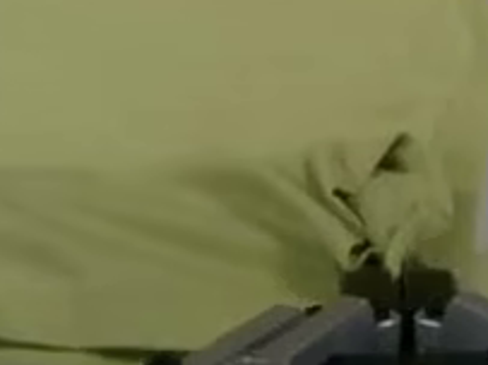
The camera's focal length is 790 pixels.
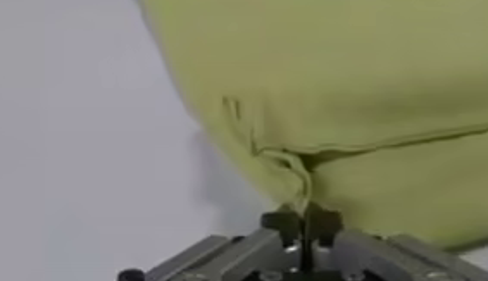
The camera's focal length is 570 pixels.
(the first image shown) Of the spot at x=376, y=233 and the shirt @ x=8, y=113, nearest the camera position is the spot at x=376, y=233.
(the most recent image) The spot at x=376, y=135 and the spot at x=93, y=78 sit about 15.9 cm from each other.
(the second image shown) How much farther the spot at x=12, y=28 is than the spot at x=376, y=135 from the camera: 9.0 cm.
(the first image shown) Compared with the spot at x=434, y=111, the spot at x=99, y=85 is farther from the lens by 4.8 cm.
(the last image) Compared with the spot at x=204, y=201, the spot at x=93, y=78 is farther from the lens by 6.7 cm.
